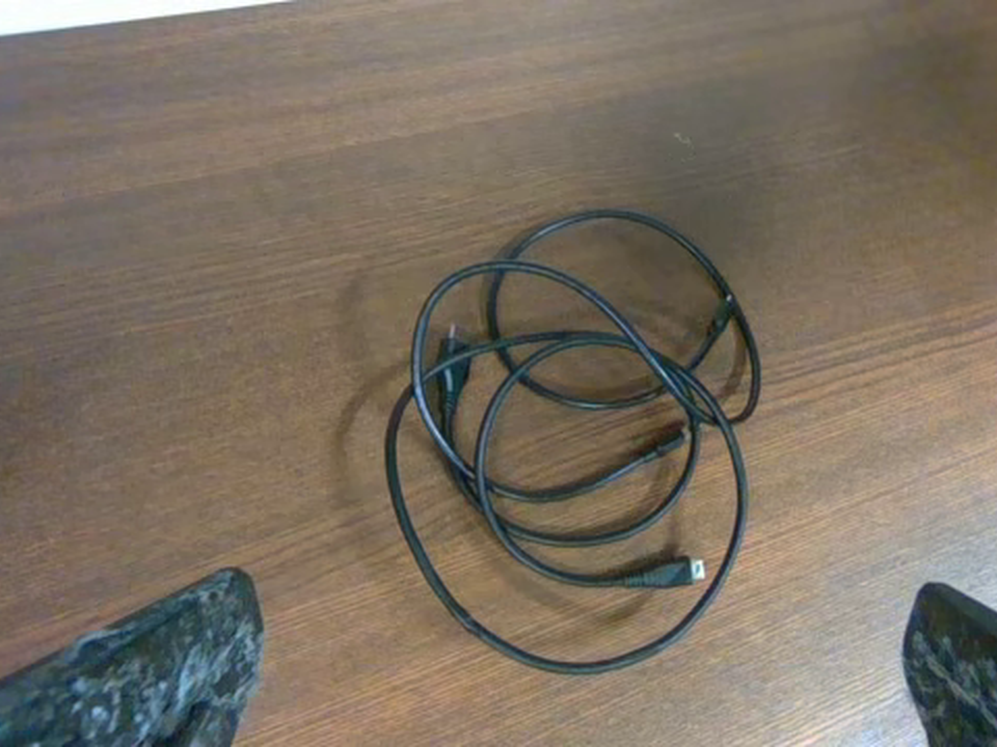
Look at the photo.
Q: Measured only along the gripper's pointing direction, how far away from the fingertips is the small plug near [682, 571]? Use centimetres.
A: 21.5 cm
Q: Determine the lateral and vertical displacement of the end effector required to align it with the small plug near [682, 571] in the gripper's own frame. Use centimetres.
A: right 4.7 cm; down 18.8 cm
